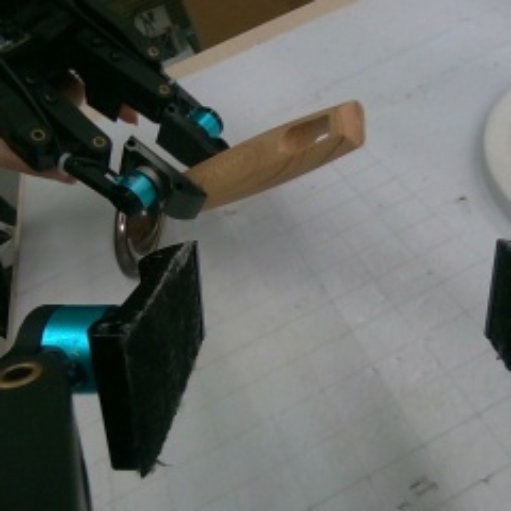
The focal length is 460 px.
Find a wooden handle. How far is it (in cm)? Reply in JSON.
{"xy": [299, 145], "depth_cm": 17.3}
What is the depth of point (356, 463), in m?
0.171
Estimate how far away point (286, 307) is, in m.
0.229
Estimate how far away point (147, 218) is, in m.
0.285
